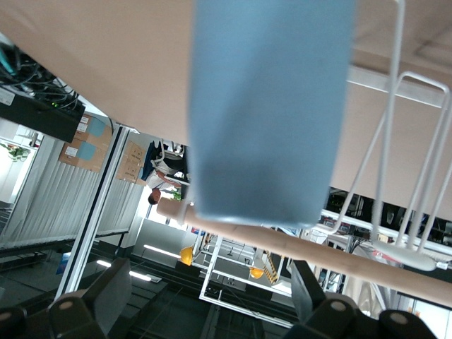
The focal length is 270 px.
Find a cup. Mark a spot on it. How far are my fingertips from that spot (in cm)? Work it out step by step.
Where the fingertips would meet: at (211, 276), depth ≈ 16.4 cm
Cup: at (272, 113), depth ≈ 12.2 cm
Forward = object depth - fingertip depth = 12.2 - 16.4 = -4.2 cm
Right of the fingertips ≈ 3.0 cm
Down from the fingertips ≈ -8.9 cm
Distance = √(forward² + right² + down²) = √((-4.2)² + 3.0² + (-8.9)²) = 10.3 cm
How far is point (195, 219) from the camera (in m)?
0.17
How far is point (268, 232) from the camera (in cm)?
16.8
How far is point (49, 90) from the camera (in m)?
0.62
